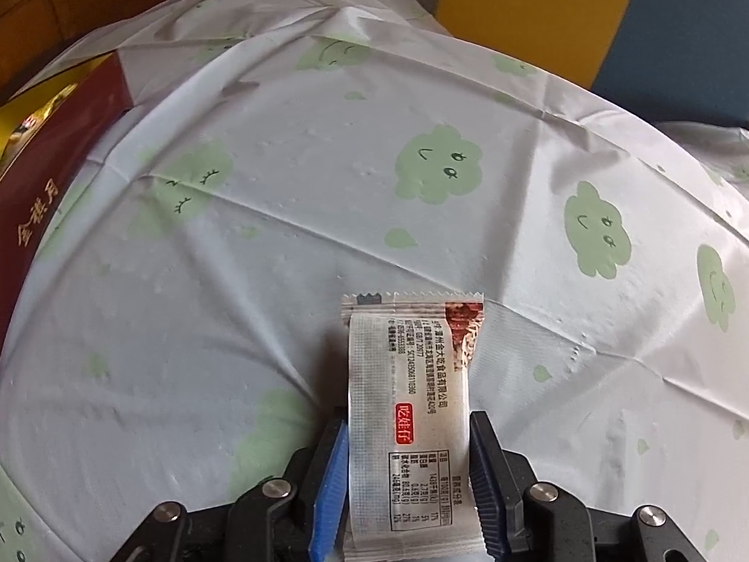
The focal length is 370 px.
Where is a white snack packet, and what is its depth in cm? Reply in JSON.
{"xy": [405, 420], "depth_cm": 10.8}
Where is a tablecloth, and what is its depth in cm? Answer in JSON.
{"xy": [532, 263], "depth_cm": 16.3}
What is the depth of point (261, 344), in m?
0.128
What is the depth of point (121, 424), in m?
0.104
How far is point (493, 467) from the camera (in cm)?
9.0
